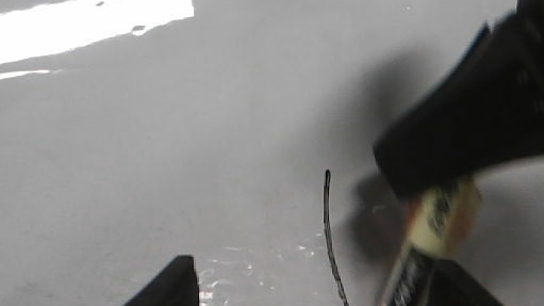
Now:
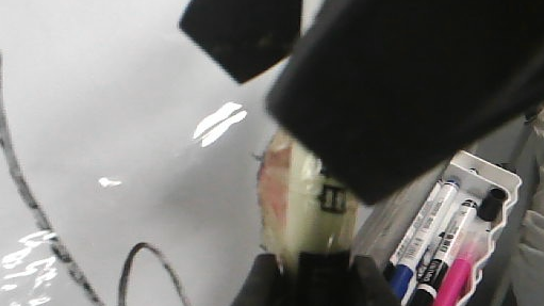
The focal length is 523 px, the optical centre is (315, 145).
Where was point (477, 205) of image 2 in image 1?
out of view
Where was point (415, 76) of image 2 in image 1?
moved
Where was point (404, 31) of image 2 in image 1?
moved
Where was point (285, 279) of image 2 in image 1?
on the gripper
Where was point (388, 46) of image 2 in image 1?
moved
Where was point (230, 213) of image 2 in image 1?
out of view
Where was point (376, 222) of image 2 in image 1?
out of view
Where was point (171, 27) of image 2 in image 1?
hidden
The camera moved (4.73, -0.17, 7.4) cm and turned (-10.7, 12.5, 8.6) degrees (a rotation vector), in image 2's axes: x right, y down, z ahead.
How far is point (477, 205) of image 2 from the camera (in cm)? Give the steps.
Match in image 1: out of view, so can't triangulate
Estimated depth ≈ 46.0 cm
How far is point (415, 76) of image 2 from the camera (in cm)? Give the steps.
Match in image 1: it moved, so can't triangulate
Estimated depth ≈ 6.8 cm
